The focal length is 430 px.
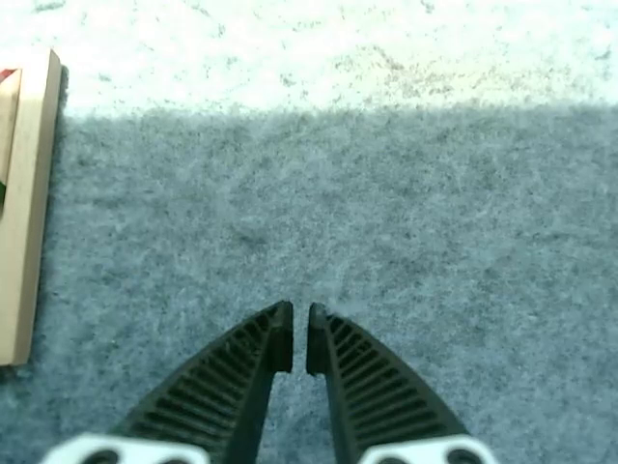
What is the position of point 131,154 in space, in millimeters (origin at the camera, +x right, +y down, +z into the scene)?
(-72, -30, 167)

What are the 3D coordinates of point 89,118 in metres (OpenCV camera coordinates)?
(-0.091, -0.045, 0.172)

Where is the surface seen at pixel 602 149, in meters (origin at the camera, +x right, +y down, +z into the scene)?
(0.108, -0.032, 0.167)

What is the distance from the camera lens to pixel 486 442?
5.43 inches

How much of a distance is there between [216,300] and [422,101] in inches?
4.33

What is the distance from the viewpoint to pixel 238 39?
0.182 m

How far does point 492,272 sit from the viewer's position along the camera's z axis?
0.154 m

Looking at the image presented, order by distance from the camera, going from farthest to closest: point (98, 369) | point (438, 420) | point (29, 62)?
point (29, 62)
point (98, 369)
point (438, 420)

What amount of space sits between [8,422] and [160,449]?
10.3 centimetres

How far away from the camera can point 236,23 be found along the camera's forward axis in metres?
0.185

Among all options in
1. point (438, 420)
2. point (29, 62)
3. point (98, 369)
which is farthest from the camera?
point (29, 62)

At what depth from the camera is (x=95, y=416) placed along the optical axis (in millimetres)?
141

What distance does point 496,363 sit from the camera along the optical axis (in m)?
0.145

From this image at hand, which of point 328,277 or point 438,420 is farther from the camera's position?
point 328,277

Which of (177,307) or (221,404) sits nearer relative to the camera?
(221,404)

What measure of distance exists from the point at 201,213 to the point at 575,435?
145mm

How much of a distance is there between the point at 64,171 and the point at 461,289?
15.3 cm

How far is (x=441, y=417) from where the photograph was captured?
84 mm

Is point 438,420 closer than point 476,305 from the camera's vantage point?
Yes

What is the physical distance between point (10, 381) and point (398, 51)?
0.187 metres

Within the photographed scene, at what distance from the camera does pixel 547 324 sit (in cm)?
14.8

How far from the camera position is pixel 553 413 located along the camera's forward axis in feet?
0.460

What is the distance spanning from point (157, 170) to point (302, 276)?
6.9 centimetres
